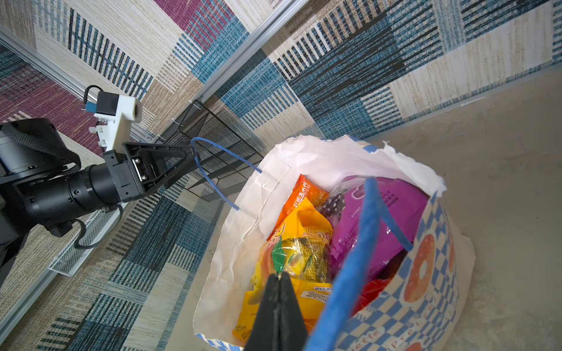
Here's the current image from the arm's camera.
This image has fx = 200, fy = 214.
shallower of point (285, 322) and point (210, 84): point (285, 322)
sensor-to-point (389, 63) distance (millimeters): 458
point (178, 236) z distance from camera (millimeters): 859
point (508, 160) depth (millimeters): 334
